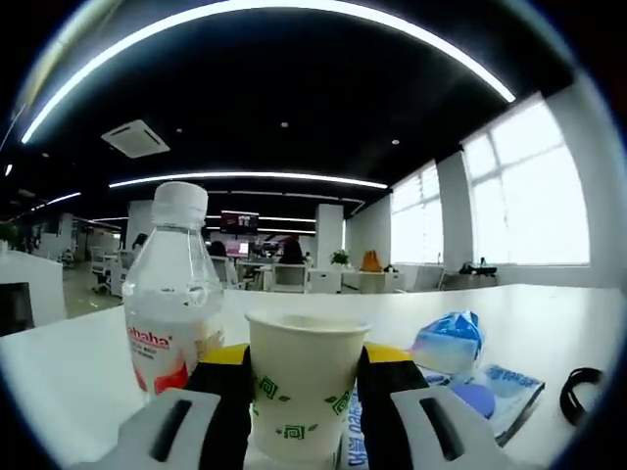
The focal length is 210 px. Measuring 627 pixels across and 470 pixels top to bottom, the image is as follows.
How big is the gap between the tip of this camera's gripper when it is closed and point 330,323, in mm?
17

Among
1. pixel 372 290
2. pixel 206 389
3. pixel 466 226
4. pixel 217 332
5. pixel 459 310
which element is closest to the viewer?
pixel 206 389

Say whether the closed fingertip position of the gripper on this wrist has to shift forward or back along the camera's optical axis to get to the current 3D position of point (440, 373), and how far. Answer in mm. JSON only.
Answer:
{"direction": "forward", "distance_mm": 68}

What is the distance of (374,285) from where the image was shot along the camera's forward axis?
3.273 m

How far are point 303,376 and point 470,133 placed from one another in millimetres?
3473

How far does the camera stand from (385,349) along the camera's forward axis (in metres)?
0.090

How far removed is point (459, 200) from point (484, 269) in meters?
1.276

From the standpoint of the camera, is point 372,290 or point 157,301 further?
point 372,290

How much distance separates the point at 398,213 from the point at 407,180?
78.9 cm

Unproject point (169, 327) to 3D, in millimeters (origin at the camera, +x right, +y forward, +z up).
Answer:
(-63, 74, -36)

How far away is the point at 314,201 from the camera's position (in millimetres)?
5848

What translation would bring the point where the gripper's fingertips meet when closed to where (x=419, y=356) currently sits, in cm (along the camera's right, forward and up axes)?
(15.6, 10.7, -9.9)

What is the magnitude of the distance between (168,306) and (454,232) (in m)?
3.322

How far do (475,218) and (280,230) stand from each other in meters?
4.669

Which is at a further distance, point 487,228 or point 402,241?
point 402,241

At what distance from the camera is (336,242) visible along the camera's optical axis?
18.999 feet

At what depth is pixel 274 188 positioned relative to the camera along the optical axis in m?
5.092

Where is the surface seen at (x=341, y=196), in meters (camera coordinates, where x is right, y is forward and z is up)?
(0.888, 5.608, 1.464)

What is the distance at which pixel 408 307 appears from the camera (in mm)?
601

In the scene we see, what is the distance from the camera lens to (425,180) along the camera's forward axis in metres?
3.308

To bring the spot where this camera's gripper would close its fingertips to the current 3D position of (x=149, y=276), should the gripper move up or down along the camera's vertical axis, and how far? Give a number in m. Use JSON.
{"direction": "up", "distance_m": 0.037}

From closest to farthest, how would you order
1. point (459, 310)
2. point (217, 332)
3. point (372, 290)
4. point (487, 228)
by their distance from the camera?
point (217, 332), point (459, 310), point (487, 228), point (372, 290)

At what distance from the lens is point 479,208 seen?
6.696 ft

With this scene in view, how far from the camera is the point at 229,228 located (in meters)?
3.110

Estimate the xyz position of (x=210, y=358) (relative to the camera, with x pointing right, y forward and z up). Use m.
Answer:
(-0.048, 0.082, -0.053)

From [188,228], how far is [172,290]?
34 millimetres

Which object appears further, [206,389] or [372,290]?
[372,290]
